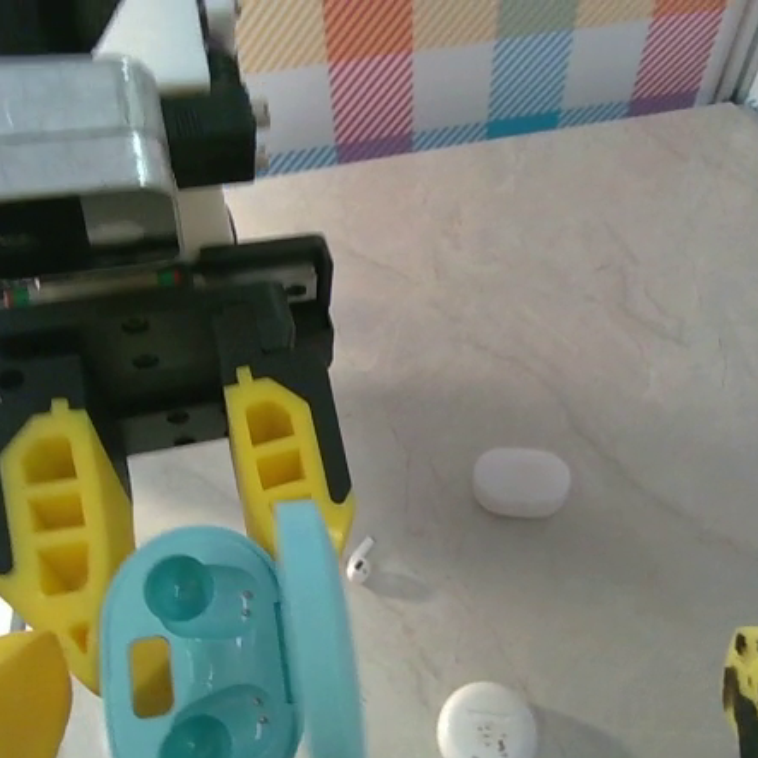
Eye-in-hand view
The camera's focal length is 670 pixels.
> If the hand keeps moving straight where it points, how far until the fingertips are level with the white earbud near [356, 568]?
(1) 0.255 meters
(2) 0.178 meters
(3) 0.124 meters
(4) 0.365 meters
1
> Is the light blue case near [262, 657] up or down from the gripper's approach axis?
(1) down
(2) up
1
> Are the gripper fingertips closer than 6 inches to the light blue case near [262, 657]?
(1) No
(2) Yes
2
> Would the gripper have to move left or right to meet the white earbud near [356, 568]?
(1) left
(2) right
1
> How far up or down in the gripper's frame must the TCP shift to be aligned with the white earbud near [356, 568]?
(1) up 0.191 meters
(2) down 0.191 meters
2
